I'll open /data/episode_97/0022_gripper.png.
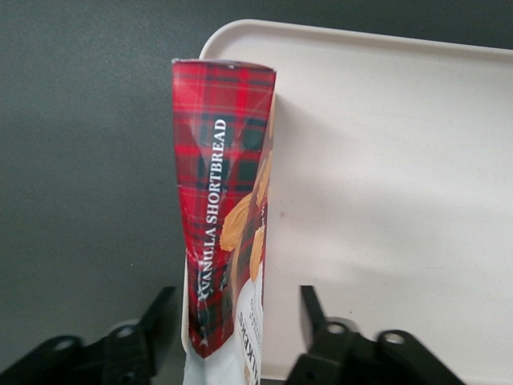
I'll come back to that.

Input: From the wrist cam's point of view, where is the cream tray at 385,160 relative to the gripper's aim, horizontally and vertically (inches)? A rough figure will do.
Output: right 4, up 3
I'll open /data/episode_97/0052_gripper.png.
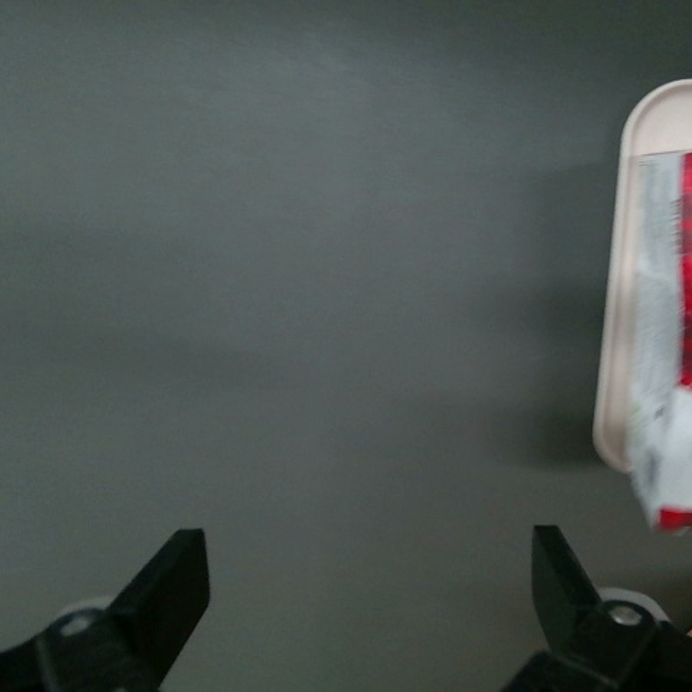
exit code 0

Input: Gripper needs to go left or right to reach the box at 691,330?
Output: right
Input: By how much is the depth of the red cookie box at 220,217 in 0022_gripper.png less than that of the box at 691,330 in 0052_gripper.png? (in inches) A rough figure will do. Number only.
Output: 6
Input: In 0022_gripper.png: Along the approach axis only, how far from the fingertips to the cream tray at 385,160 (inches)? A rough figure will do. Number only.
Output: 3
